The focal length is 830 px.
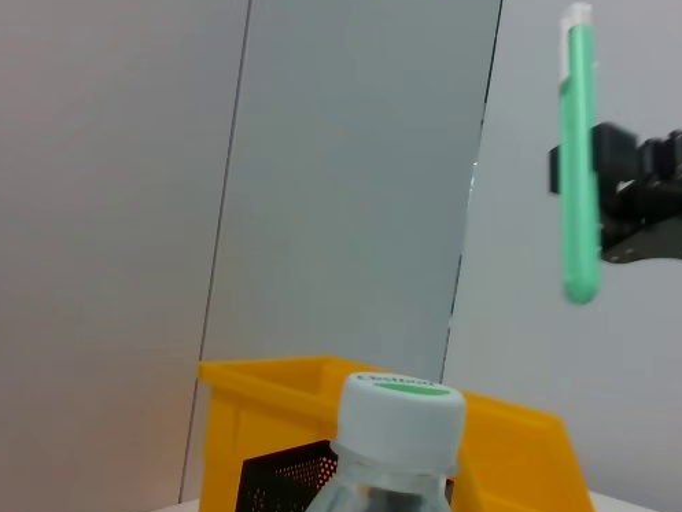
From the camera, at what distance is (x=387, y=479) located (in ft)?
0.66

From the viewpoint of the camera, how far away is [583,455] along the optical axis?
0.90m

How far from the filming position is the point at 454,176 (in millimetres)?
922

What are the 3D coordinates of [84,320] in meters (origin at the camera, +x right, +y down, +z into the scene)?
(-0.158, 0.040, 0.511)

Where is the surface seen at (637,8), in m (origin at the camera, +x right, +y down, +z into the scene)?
(0.309, -0.258, 0.901)

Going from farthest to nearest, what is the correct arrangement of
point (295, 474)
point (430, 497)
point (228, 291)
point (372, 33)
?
1. point (372, 33)
2. point (228, 291)
3. point (295, 474)
4. point (430, 497)

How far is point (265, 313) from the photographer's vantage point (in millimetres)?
664

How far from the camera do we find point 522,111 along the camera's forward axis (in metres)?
0.94

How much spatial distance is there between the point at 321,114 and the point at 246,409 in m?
0.29

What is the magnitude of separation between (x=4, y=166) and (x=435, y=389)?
1.074ft

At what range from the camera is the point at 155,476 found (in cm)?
58.1

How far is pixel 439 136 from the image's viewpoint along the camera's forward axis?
2.893 feet

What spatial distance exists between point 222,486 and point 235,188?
0.22m

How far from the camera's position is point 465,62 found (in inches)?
35.81

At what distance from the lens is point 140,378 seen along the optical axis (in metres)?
0.56

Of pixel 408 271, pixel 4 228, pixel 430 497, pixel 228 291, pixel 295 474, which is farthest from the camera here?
pixel 408 271

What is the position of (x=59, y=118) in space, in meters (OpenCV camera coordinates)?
(-0.162, -0.079, 0.479)

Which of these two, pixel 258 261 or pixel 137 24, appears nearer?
pixel 137 24

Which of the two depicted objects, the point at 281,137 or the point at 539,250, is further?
the point at 539,250

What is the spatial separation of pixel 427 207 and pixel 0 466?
0.52 metres

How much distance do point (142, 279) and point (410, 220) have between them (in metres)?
0.37

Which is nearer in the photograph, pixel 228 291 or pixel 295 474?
pixel 295 474

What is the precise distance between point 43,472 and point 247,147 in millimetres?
269
